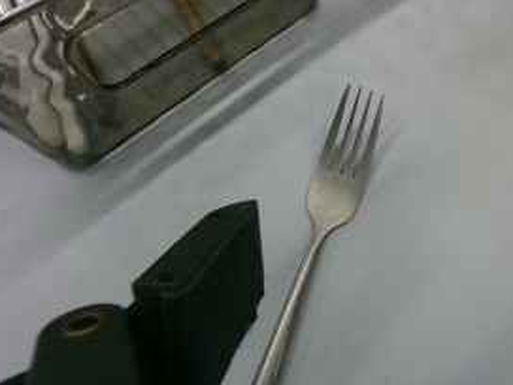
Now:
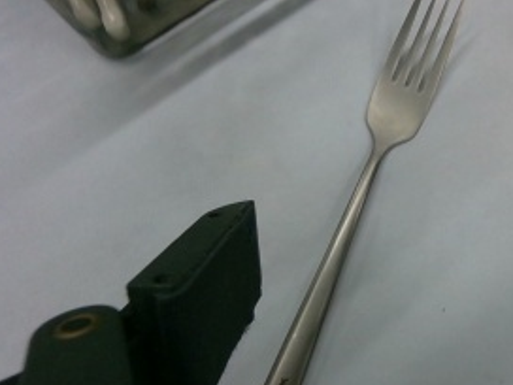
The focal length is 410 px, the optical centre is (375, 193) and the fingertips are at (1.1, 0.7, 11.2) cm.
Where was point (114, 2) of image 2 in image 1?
[75, 123]
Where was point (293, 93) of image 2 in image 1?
[239, 188]
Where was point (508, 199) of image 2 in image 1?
[440, 269]
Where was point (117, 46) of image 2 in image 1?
[79, 159]
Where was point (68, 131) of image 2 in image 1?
[32, 239]
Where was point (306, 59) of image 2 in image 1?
[250, 156]
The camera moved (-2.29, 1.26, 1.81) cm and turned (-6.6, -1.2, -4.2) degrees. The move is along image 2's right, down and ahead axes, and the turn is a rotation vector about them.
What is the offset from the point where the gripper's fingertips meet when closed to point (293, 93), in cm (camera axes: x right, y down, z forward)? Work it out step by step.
In image 1: (239, 188)
Lens distortion: small
Without the rotation = (239, 188) rotated by (6.6, 1.2, 4.2) degrees = (250, 131)
Shift in x = 250 - 293 = -43 px
Pixels from centre = 250 - 375 = -125 px
Depth = (focal length * move right - pixels from centre * move ahead) / shift = (410 * (-2.29) - (-125) * 1.81) / (-43) = (-938.9 - (-226.25)) / (-43) = -712.65 / (-43) = 16.6 cm
Right of the camera = (x - centre x) * depth / focal length = (293 - 375) * 16.6 / 410 = -3.3 cm
Down from the camera = (y - centre y) * depth / focal length = (93 - 193) * 16.6 / 410 = -4.0 cm
From the fingertips = (right, down, depth) - fingertips = (-3.3, -4.0, 16.6) - (1.1, 0.7, 11.2) = (-4.4, -4.7, 5.4) cm
Would closing now pinch that exact spot? no
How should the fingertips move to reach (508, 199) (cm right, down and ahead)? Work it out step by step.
In image 1: (440, 269)
Lens distortion: small
Without the rotation = (440, 269) rotated by (6.6, 1.2, 4.2) degrees = (444, 226)
Shift in x = 444 - 508 = -64 px
Pixels from centre = 444 - 375 = 69 px
Depth = (focal length * move right - pixels from centre * move ahead) / shift = (410 * (-2.29) - 69 * 1.81) / (-64) = (-938.9 - 124.89) / (-64) = -1063.79 / (-64) = 16.6 cm
Right of the camera = (x - centre x) * depth / focal length = (508 - 375) * 16.6 / 410 = 5.4 cm
Down from the camera = (y - centre y) * depth / focal length = (199 - 193) * 16.6 / 410 = 0.2 cm
From the fingertips = (right, down, depth) - fingertips = (5.4, 0.2, 16.6) - (1.1, 0.7, 11.2) = (4.3, -0.5, 5.4) cm
Would closing now pinch that exact spot? no
